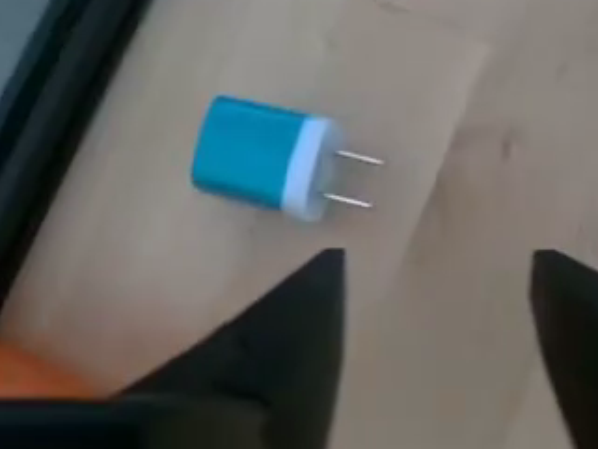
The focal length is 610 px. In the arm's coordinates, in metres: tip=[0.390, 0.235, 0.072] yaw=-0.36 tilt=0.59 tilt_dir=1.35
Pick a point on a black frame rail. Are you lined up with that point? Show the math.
Black frame rail: pixel (60, 103)
Spot straight below the gripper: (438, 285)
Offset right in the picture ≈ -0.113 m
Offset up in the picture ≈ 0.055 m
Picture right, in the arm's axes = (cos(yaw), sin(yaw)) = (cos(-0.36), sin(-0.36)) = (0.936, -0.352)
Picture up, in the arm's axes = (-sin(yaw), cos(yaw)) = (0.352, 0.936)
Move = offset right · picture right + offset up · picture up = -0.113 · (0.936, -0.352) + 0.055 · (0.352, 0.936) = (-0.086, 0.091) m
New position = tip + move = (0.390, 0.235) + (-0.086, 0.091) = (0.304, 0.326) m
Distance to move = √((-0.086)² + 0.091²) = 0.125 m
Lined up (within 0.02 m)? 0.125 ≥ 0.02, so no
